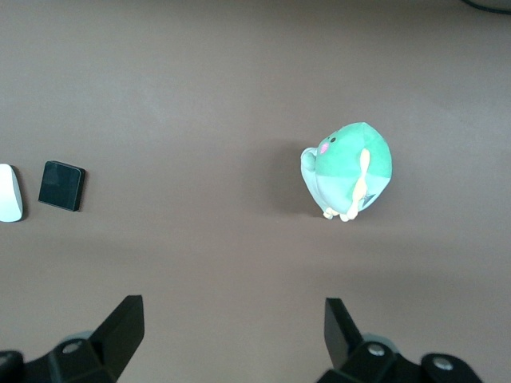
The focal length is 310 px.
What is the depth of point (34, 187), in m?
0.604
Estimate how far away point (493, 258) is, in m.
0.581
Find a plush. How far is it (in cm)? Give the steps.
Pixel: (346, 171)
Edges: (329, 136), (370, 204)
Size in pixels = √((370 − 329)² + (204 − 136)²) = 79 px
True size ≈ 10.8 cm
Depth = focal length × true size ÷ size in pixels = 310 × 10.8 ÷ 79 = 42.4 cm
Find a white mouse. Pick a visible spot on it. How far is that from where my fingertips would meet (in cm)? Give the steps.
Where the fingertips would meet: at (237, 305), depth ≈ 16.4 cm
White mouse: at (11, 205), depth ≈ 59.9 cm
Ahead = object depth − fingertip depth = 59.9 − 16.4 = 43.5 cm
Right of the fingertips ≈ -47.1 cm
Down from the fingertips ≈ -3.5 cm
Straight-line distance = √(ahead² + right² + down²) = √(43.5² + (-47.1)² + (-3.5)²) = 64.2 cm
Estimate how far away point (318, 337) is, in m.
0.610
